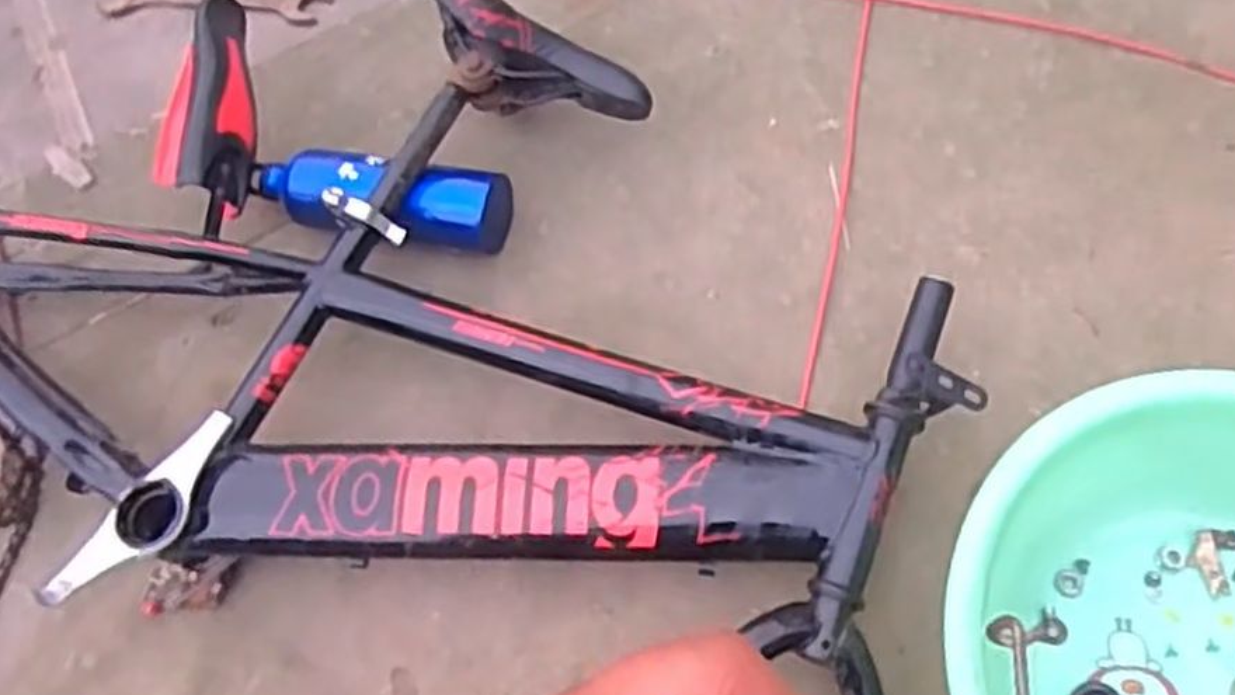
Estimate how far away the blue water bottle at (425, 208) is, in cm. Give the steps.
Edges: (252, 182), (513, 218)
Physical span ≈ 23.0 cm
Apparent span = √((513 - 252)² + (218 - 182)²) = 263 px
Focal length ≈ 1040 px
Depth = focal length · physical span / apparent span = 1040 · 23.0 / 263 = 91.0 cm
